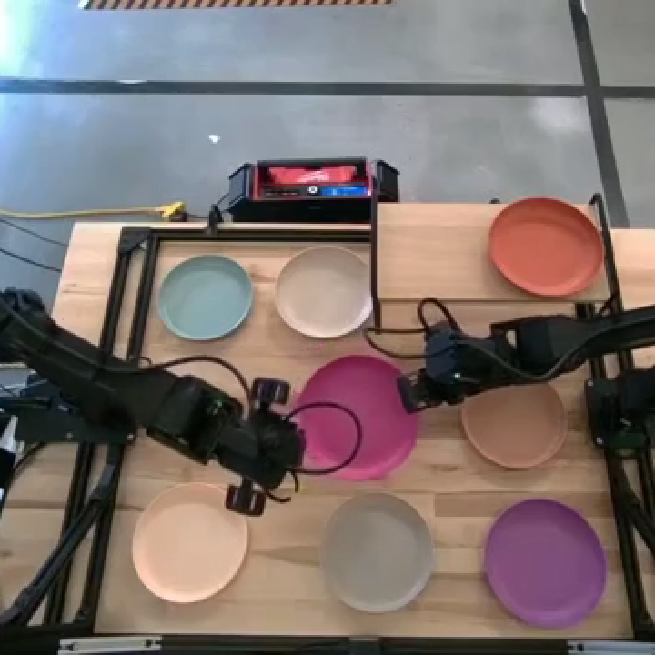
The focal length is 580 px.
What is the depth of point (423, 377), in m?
0.808
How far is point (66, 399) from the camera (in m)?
0.885
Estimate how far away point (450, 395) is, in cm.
82.4
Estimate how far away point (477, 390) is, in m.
0.793
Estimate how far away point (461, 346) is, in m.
0.705
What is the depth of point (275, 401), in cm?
77.6
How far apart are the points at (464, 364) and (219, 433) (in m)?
0.302
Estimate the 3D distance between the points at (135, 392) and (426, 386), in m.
0.383
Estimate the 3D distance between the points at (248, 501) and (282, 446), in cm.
14.2
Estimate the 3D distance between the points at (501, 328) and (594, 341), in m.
0.113
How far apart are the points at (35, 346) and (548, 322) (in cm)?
58.9
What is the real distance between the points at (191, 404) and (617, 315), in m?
0.503
